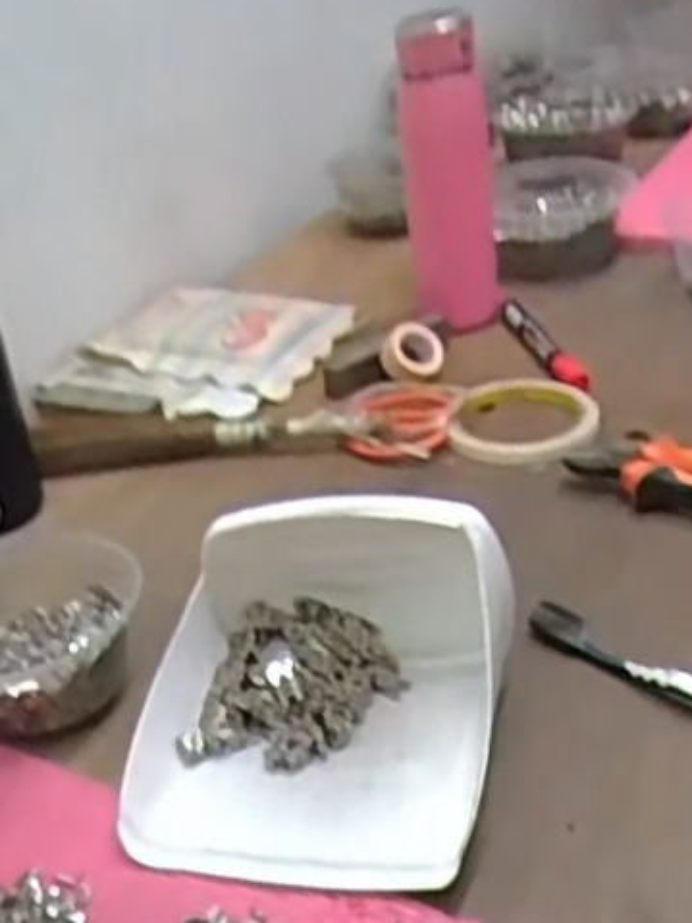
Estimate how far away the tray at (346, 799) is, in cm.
54.4
